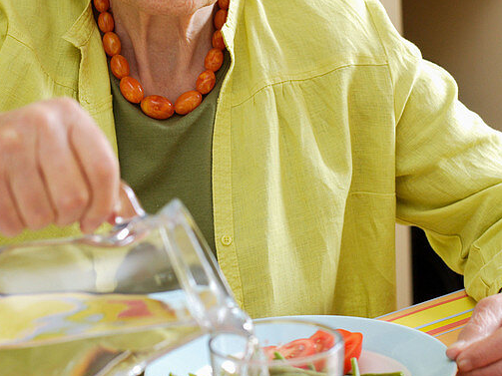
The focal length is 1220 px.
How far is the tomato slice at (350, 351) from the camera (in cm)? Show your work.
Edge pixels: (348, 330), (348, 375)
Actual size ~ 3.6 cm
Size in the image = 375 - 330 = 45 px
Depth = focal length * actual size / size in the image = 1220 * 3.6 / 45 = 97.6 cm
